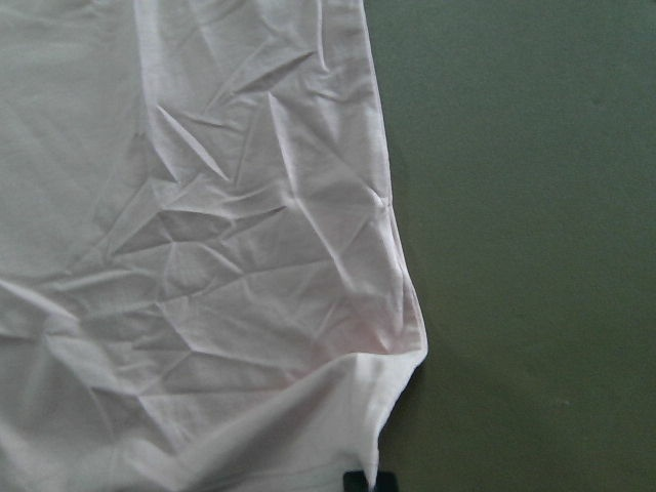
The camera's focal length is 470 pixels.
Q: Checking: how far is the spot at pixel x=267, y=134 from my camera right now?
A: 21.9 centimeters
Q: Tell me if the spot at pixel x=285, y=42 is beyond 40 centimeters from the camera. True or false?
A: false
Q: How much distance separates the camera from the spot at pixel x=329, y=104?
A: 21.7 centimeters
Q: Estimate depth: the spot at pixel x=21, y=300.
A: 22.4 centimeters
